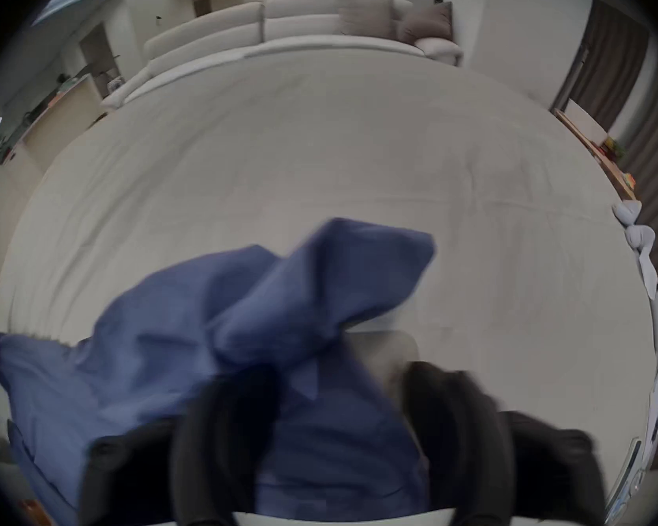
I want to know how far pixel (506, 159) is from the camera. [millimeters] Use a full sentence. The estimated depth of pixel (506, 159) from the camera is 179 mm.
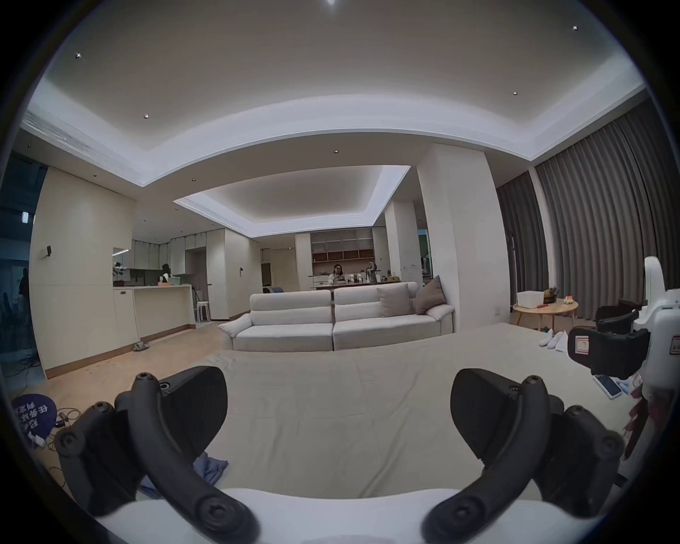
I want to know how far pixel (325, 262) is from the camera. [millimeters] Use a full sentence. The estimated depth of pixel (325, 262) from the camera is 5561 mm.
